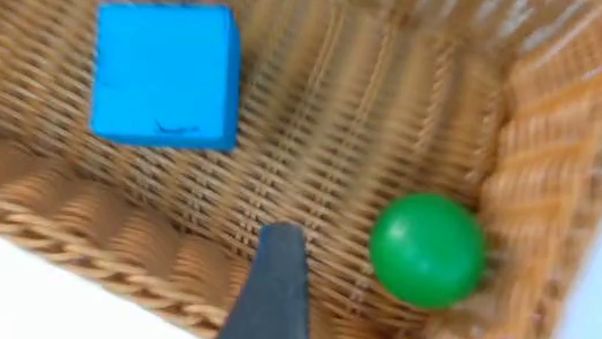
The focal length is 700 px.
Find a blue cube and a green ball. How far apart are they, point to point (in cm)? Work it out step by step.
Blue cube: pixel (166, 83), depth ≈ 27.0 cm
Green ball: pixel (426, 244), depth ≈ 26.9 cm
Difference in the image plane ≈ 11.7 cm
Depth difference = 27.0 − 26.9 = 0.1 cm
Total distance = √(difference in the image plane² + depth difference²) = √(11.7² + 0.1²) = 11.7 cm
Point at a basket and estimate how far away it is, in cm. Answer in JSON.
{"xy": [429, 51], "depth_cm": 32.2}
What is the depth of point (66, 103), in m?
0.33
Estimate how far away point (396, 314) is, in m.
0.30
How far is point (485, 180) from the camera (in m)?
0.31
